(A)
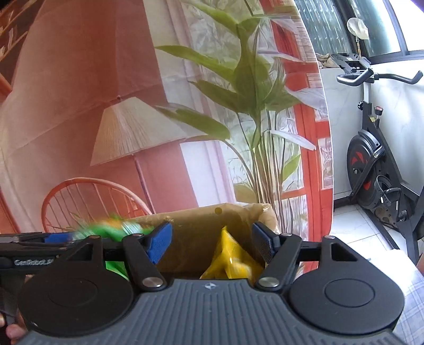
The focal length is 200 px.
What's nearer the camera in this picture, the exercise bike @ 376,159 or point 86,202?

point 86,202

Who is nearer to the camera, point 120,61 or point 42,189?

point 120,61

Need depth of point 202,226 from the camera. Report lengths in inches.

11.1

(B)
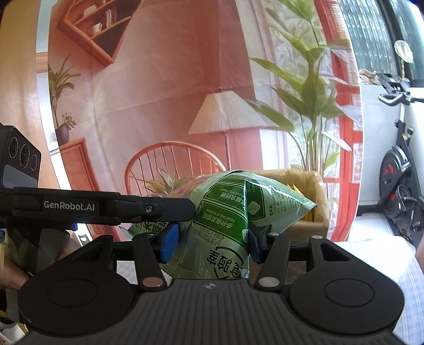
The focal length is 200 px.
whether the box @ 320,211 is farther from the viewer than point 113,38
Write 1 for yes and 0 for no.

0

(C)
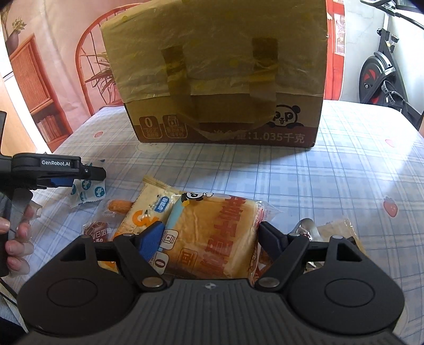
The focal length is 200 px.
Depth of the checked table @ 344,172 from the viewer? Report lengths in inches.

8.4

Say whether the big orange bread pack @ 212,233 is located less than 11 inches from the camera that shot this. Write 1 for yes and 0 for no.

1

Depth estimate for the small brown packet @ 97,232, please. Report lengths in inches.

8.0

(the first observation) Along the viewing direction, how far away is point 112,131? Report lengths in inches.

15.4

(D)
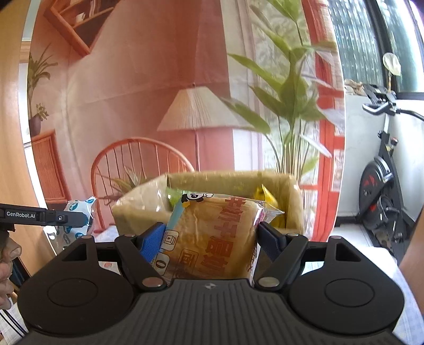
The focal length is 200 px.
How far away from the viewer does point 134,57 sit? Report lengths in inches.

19.4

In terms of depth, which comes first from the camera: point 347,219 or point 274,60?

point 274,60

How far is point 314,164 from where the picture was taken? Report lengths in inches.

22.2

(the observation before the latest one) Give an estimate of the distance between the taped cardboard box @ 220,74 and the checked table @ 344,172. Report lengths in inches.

7.8

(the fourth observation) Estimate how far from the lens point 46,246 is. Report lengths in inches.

34.1

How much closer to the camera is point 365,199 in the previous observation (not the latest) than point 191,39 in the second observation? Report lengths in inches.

12.9

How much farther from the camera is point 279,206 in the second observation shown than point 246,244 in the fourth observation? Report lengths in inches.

1.3

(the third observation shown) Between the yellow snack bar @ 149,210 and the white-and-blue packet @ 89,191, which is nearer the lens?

yellow snack bar

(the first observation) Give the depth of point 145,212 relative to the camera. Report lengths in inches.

18.2

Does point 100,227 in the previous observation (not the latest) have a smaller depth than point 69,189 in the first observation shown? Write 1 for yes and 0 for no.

1

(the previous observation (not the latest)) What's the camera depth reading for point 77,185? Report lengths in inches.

9.5

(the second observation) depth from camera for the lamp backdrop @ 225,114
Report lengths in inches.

22.8

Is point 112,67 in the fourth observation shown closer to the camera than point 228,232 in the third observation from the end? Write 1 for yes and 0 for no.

0

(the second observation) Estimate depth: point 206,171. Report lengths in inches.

25.6

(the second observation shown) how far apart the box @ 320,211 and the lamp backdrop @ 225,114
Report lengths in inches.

16.2

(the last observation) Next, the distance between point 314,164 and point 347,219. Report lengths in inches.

43.6

